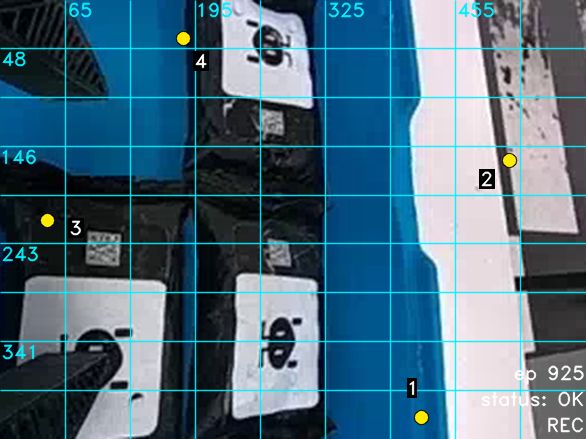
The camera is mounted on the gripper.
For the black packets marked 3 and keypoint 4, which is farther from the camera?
keypoint 4
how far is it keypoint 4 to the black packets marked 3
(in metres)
approximately 0.136 metres
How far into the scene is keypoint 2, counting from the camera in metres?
approximately 1.758 metres
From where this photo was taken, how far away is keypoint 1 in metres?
approximately 0.218 metres
